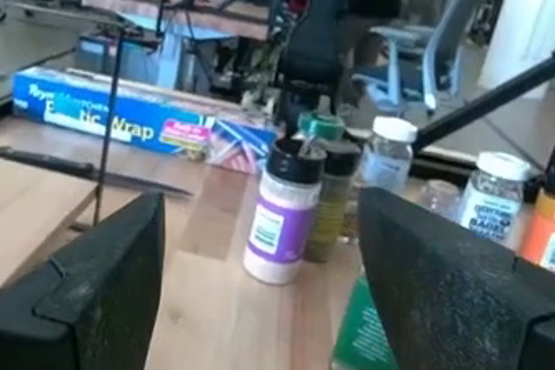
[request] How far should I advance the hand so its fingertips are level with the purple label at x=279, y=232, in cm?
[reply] 27 centimeters in the pointing direction.
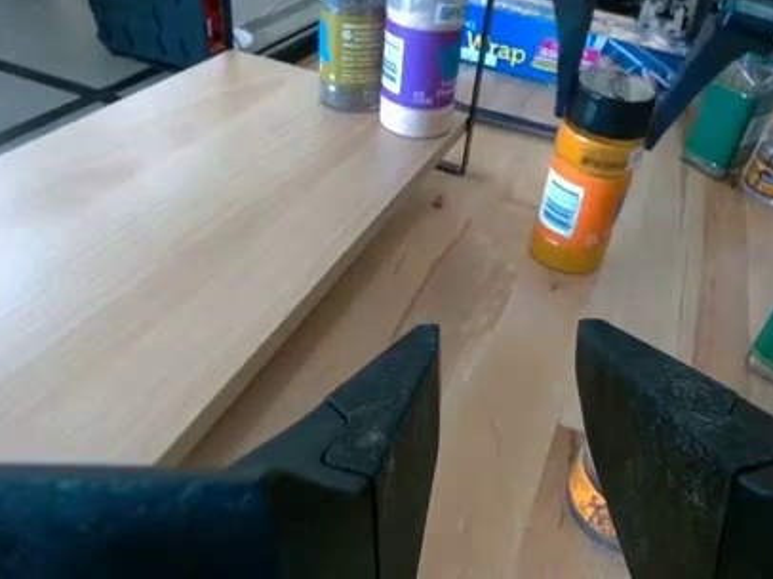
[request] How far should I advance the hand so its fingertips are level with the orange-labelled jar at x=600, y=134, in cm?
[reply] 21 centimeters in the pointing direction.
